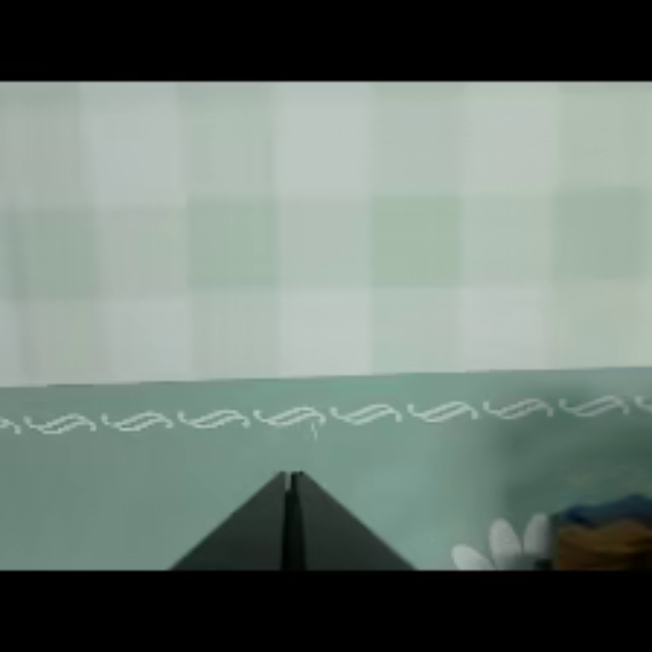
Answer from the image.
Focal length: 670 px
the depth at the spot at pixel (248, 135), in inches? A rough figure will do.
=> ~12 inches
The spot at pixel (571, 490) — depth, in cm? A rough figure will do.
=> ~34 centimetres
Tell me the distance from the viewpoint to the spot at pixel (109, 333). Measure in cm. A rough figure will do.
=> ~32 centimetres
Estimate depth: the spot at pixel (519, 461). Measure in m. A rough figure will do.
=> ~0.34 metres
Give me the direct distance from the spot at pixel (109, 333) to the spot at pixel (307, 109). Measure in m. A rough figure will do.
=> ~0.14 metres
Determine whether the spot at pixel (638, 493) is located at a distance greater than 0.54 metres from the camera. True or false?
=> false
